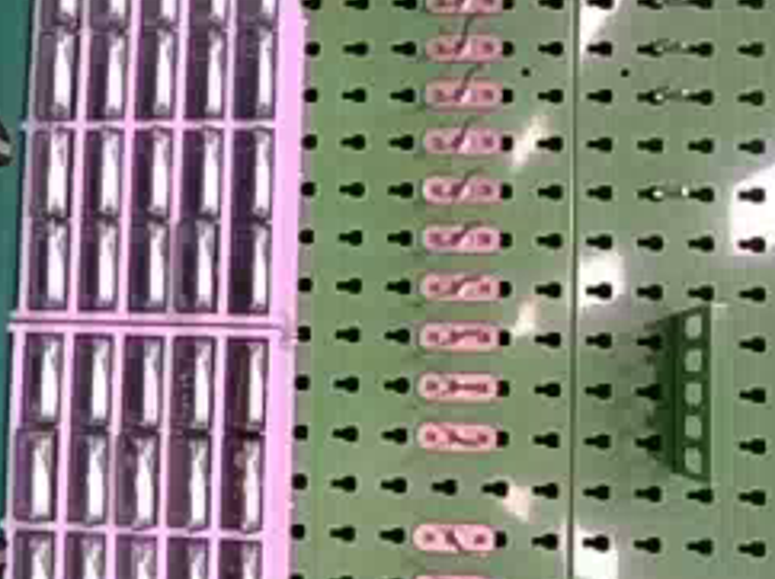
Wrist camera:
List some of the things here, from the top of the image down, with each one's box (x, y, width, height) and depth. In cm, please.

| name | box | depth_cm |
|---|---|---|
| pink pegboard hook | [426, 35, 80, 29] | 70.3 |
| pink pegboard hook | [426, 77, 77, 35] | 69.8 |
| pink pegboard hook | [423, 125, 80, 32] | 69.6 |
| pink pegboard hook | [423, 176, 80, 29] | 69.5 |
| pink pegboard hook | [423, 224, 80, 32] | 69.2 |
| pink pegboard hook | [420, 272, 83, 32] | 69.1 |
| pink pegboard hook | [420, 323, 83, 29] | 68.8 |
| pink pegboard hook | [420, 374, 80, 29] | 68.6 |
| pink pegboard hook | [416, 422, 87, 32] | 68.4 |
| pink pegboard hook | [413, 525, 83, 32] | 67.7 |

